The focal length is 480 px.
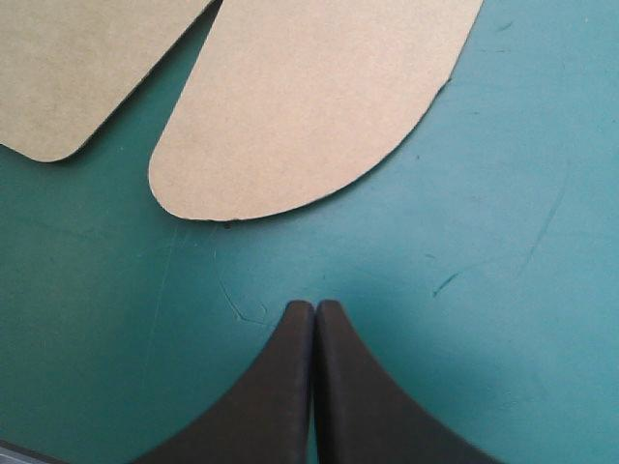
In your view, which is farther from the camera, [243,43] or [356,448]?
[243,43]

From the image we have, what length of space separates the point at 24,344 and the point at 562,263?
20.7 cm

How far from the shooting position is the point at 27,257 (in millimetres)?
198

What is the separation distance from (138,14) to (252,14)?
0.05m

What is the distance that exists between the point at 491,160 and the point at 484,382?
7.8 cm

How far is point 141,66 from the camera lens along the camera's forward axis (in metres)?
0.20

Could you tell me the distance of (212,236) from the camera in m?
0.19

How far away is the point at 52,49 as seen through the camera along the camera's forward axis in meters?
0.20

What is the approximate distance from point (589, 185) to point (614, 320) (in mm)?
47

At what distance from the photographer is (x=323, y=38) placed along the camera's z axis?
18.5 cm

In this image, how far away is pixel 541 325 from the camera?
166mm

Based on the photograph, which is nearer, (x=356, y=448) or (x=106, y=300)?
(x=356, y=448)

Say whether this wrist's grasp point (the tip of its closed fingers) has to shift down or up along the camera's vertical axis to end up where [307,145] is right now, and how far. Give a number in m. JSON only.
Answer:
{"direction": "up", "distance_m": 0.057}

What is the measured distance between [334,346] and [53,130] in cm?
16.5

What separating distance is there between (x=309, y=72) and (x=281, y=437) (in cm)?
14.6

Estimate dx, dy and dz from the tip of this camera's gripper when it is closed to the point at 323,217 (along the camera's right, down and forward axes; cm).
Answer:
(0.4, -2.9, 6.1)

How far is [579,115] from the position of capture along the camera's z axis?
0.569ft

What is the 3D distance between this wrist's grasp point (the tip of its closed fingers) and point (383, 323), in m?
0.06

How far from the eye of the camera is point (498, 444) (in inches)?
6.38

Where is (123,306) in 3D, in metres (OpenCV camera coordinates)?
(-0.073, 0.039, 0.190)

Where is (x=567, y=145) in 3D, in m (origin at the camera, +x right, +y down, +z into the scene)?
(0.093, -0.023, 0.173)

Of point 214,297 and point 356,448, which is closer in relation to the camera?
point 356,448

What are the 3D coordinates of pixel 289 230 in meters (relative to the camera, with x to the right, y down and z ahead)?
(-0.007, 0.008, 0.184)

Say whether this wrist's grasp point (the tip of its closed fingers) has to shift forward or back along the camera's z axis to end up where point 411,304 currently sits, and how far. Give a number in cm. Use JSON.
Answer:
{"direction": "forward", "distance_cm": 5.1}

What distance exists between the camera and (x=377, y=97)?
180 mm
